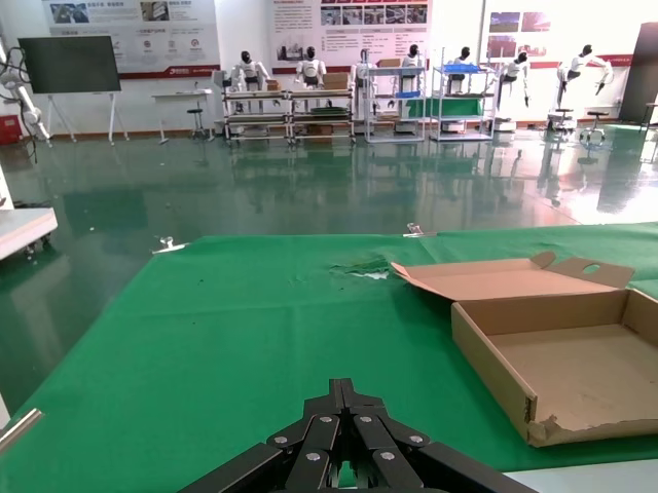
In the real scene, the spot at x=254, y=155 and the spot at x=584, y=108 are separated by 16.0 feet, point to point.
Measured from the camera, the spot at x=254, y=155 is 16.2 feet away.
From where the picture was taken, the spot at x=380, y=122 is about 18.3 feet away.
